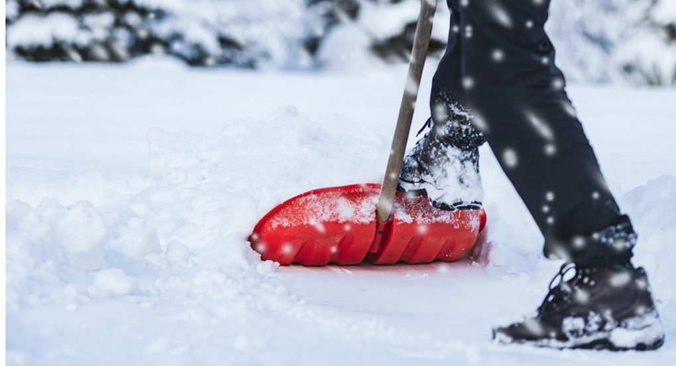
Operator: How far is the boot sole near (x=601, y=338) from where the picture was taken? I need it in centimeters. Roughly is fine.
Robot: 180
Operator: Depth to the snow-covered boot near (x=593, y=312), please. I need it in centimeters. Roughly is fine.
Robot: 180
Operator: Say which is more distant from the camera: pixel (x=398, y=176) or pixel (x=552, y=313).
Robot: pixel (x=398, y=176)
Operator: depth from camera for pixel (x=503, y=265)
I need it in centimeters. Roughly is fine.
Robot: 243
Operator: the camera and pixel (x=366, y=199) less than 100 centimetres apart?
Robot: No.
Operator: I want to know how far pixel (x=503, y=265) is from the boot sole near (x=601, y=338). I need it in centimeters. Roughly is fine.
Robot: 63
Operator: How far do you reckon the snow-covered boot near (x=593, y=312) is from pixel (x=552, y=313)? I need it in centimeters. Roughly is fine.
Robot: 7
